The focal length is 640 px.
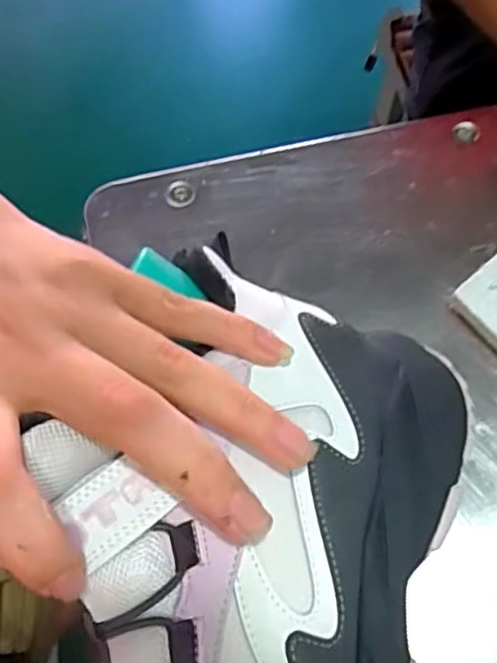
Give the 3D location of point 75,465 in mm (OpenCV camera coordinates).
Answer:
(-52, 40, 196)

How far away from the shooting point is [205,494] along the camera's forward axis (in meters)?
0.184

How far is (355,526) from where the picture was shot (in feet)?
0.723

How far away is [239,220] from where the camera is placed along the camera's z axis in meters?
0.399

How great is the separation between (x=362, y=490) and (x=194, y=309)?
0.284 feet

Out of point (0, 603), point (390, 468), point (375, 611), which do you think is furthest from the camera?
point (0, 603)

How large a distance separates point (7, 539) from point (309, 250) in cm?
26.8

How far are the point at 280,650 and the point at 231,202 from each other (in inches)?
10.90

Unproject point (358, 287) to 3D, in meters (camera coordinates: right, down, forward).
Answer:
(0.067, -0.027, 0.387)

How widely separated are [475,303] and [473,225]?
6.0cm

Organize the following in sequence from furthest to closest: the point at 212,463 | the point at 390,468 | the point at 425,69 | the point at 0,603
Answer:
the point at 425,69, the point at 0,603, the point at 390,468, the point at 212,463

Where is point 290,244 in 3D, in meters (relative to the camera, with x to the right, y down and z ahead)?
(0.026, -0.054, 0.392)

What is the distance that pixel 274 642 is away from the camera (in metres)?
0.189

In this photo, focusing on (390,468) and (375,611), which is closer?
(375,611)

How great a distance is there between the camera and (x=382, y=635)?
0.701 ft

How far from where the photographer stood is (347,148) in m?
0.423

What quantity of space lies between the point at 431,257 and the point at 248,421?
22.1cm

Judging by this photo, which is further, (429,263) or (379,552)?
(429,263)

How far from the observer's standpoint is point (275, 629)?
0.191 metres

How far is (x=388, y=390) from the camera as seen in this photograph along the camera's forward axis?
10.14 inches

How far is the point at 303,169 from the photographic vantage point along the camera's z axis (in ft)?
1.366

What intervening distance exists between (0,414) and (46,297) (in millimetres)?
40
